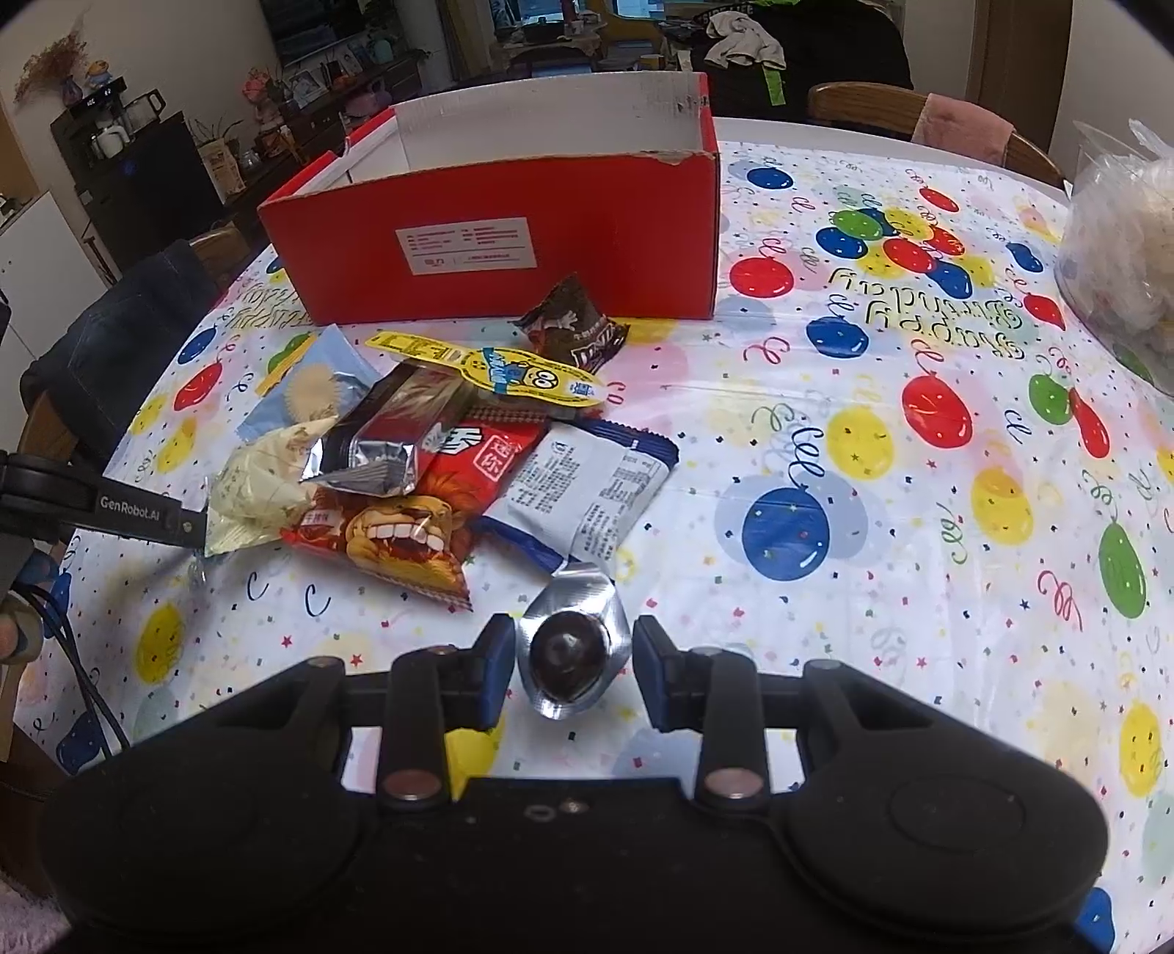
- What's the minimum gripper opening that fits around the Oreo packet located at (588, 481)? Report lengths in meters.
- Close to 0.055 meters.
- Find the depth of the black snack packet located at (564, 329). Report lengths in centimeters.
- The camera is 26.8 centimeters from the black snack packet located at (564, 329).
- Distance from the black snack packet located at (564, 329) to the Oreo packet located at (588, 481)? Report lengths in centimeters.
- Best guess: 8.8 centimeters.
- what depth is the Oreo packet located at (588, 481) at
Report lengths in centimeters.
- The camera is 23.0 centimeters from the Oreo packet located at (588, 481).
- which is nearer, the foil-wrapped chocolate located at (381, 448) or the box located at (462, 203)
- Going with the foil-wrapped chocolate.
